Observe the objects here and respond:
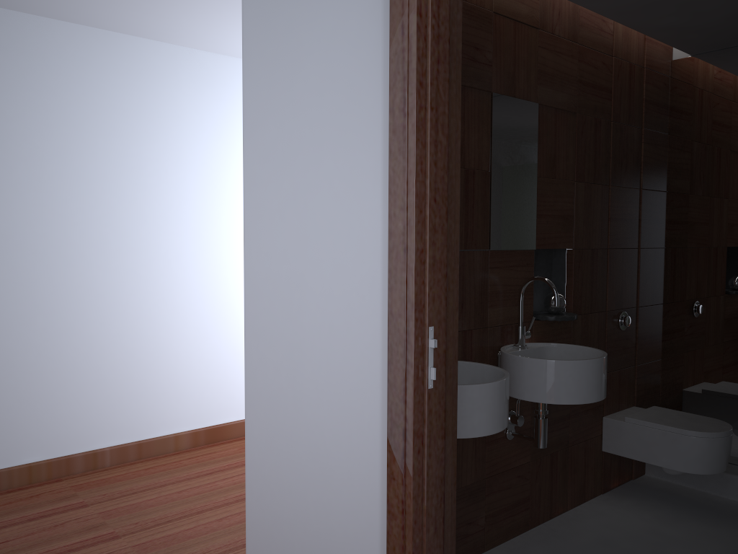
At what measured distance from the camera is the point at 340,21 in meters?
1.61

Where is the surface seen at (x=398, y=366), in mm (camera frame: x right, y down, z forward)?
(65, 199, 1416)

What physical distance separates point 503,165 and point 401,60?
4.46 ft

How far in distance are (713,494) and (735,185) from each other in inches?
63.3

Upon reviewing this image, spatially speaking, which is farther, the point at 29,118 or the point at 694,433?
the point at 29,118

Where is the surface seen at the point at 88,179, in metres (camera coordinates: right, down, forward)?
(-1.56, -0.54, 3.54)

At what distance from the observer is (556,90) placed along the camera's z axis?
9.42ft

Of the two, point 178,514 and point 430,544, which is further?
point 178,514

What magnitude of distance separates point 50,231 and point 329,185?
238cm

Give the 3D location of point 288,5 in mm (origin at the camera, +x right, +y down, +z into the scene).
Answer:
(-223, -755, 1778)

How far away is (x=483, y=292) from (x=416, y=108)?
4.49ft

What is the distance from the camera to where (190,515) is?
303cm

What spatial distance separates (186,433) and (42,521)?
1088 millimetres

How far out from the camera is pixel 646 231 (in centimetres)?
347

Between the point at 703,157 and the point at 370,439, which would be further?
the point at 703,157

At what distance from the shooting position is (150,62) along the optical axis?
3738 millimetres

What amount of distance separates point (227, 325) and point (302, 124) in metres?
2.62

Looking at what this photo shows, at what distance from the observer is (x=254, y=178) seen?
76.6 inches

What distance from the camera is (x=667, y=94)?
3.55 meters

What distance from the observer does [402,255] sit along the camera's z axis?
1.39 meters

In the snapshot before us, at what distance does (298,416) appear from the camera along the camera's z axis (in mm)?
1812

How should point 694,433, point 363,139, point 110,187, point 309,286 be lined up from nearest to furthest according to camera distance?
point 363,139 < point 309,286 < point 694,433 < point 110,187

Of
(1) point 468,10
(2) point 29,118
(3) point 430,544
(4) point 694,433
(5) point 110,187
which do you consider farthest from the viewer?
(5) point 110,187
